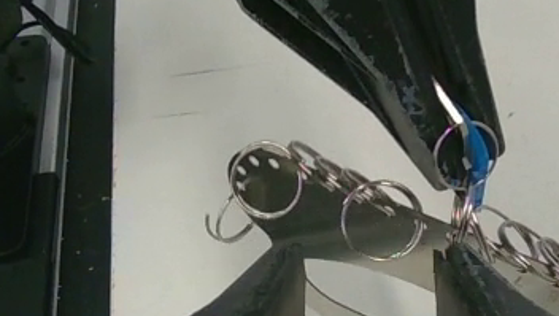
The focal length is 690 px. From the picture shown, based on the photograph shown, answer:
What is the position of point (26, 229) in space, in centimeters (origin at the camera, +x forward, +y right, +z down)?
(42.9, -14.8, 4.3)

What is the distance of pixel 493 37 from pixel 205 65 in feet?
0.731

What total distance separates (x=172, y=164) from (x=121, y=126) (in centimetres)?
5.3

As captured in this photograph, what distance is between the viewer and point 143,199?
444 millimetres

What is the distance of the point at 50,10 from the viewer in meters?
0.580

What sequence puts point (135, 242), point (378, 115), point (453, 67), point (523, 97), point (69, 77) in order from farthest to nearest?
point (69, 77) → point (523, 97) → point (135, 242) → point (378, 115) → point (453, 67)

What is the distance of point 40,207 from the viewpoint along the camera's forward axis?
0.446 meters

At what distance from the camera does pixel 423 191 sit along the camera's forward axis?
43.2cm

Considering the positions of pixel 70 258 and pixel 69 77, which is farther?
pixel 69 77

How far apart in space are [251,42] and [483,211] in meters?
0.228

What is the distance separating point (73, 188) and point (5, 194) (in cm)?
3.9

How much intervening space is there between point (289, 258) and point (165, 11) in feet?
1.526

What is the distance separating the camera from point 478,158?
16.2 centimetres

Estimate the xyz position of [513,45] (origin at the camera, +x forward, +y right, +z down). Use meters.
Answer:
(0.518, 0.183, -0.088)

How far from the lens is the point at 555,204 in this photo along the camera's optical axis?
41.5 cm

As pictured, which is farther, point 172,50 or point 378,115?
point 172,50

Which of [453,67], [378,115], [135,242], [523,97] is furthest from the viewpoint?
[523,97]

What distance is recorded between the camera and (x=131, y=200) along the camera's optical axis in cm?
44.4

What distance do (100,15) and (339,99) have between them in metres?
0.218

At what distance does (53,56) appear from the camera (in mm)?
545

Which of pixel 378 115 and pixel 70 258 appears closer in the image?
pixel 378 115

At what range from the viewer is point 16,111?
468mm

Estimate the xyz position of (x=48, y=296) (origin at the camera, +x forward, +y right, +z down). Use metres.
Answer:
(0.405, -0.128, 0.078)
